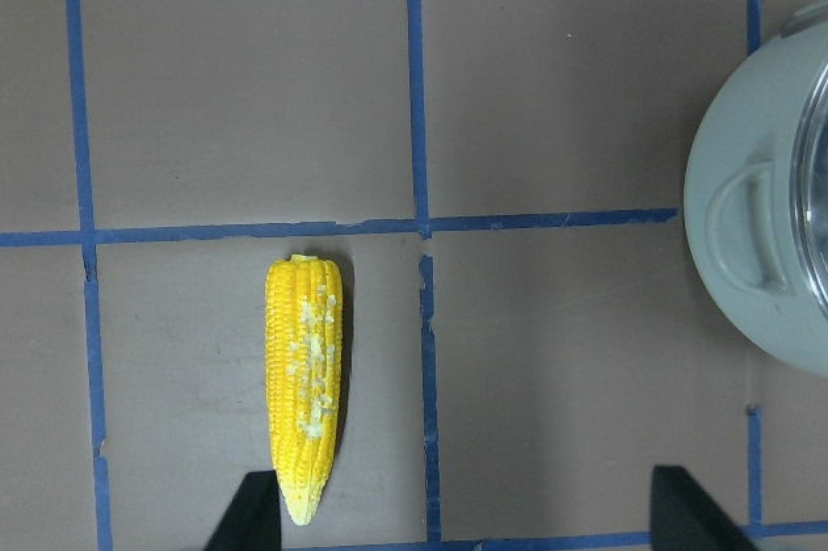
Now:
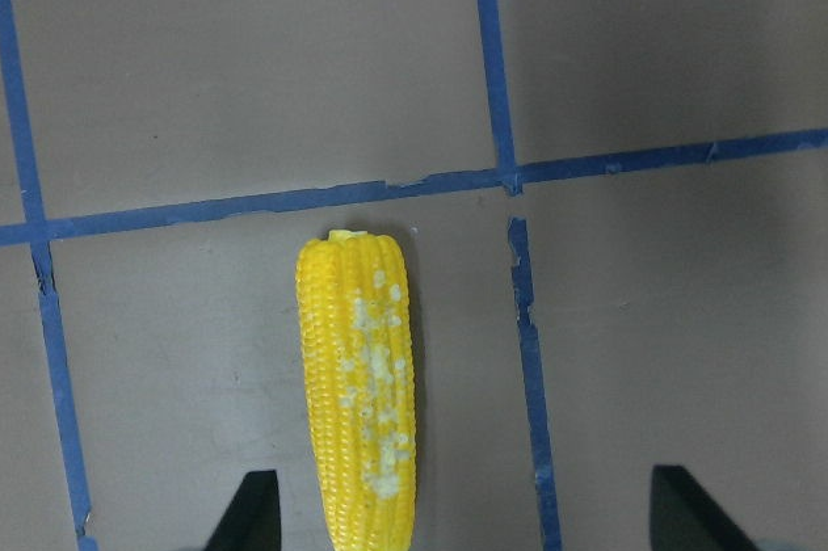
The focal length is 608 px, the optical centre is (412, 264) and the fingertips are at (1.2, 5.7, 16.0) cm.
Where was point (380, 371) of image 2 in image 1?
[316, 352]
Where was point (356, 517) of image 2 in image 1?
[290, 450]
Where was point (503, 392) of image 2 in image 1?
[406, 377]
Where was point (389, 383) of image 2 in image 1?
[321, 361]
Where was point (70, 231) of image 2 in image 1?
[110, 239]
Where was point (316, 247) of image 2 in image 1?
[281, 265]
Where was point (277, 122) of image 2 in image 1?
[263, 175]
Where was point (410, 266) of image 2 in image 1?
[346, 283]
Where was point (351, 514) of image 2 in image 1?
[287, 448]
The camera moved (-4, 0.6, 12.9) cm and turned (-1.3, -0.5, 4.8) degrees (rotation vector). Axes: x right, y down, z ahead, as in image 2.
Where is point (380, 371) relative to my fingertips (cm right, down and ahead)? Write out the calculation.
Match in image 1: (316, 352)
Lens distortion: small
With the camera's turn undone = (316, 352) rotated by (1.3, 0.5, -4.8) degrees = (329, 345)
Shift in x = 329 - 380 = -51 px
Pixels from centre = 329 - 412 = -83 px
Depth = (focal length * move right - pixels from centre * move ahead) / shift = (608 * (-4) - (-83) * 12.9) / (-51) = (-2432 - (-1070.7)) / (-51) = -1361.3 / (-51) = 26.7 cm
Right of the camera = (x - centre x) * depth / focal length = (380 - 412) * 26.7 / 608 = -1.4 cm
Down from the camera = (y - centre y) * depth / focal length = (371 - 264) * 26.7 / 608 = 4.7 cm
From the fingertips = (right, down, depth) - fingertips = (-1.4, 4.7, 26.7) - (1.2, 5.7, 16.0) = (-2.6, -1.0, 10.7) cm
Would the fingertips close on that exact spot? no
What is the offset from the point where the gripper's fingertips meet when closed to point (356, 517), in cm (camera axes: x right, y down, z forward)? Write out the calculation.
Match in image 1: (290, 450)
Lens distortion: small
With the camera's turn undone = (290, 450) rotated by (1.3, 0.5, -4.8) degrees = (312, 444)
Shift in y = 444 - 517 = -73 px
Pixels from centre = 444 - 264 = 180 px
Depth = (focal length * move down - pixels from centre * move ahead) / shift = (608 * 0.6 - 180 * 12.9) / (-73) = (364.8 - 2322) / (-73) = -1957.2 / (-73) = 26.8 cm
Right of the camera = (x - centre x) * depth / focal length = (356 - 412) * 26.8 / 608 = -2.5 cm
Down from the camera = (y - centre y) * depth / focal length = (517 - 264) * 26.8 / 608 = 11.2 cm
From the fingertips = (right, down, depth) - fingertips = (-2.5, 11.2, 26.8) - (1.2, 5.7, 16.0) = (-3.7, 5.5, 10.8) cm
Would the fingertips close on that exact spot? no
